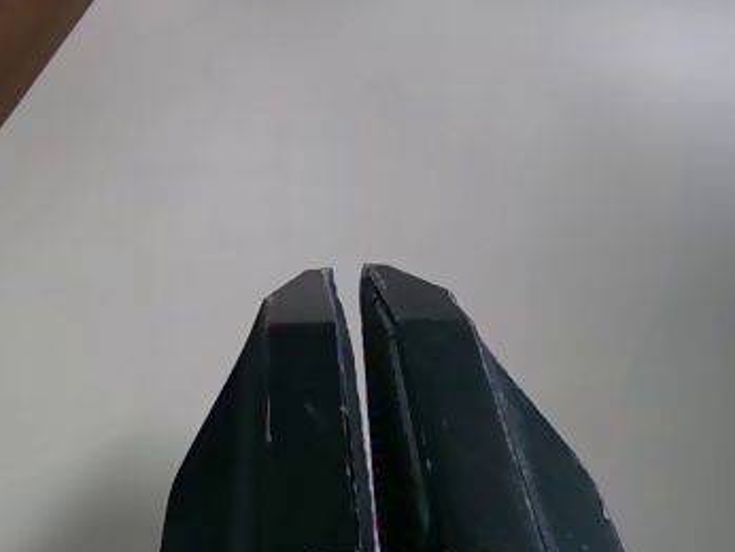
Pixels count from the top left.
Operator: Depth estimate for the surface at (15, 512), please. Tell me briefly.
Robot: 4.8 inches, roughly.
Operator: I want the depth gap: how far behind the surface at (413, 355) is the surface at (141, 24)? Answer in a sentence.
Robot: I'd say 5.5 inches.
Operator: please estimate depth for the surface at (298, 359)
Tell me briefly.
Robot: Roughly 3.1 inches.
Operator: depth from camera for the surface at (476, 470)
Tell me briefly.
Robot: Maybe 2.6 inches.
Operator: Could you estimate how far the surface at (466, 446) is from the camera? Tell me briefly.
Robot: 2.7 inches from the camera.
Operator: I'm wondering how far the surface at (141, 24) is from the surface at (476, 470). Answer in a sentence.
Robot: It's about 7.3 inches.
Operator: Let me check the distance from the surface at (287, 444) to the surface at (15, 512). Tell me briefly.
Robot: Straight line: 3.0 inches.
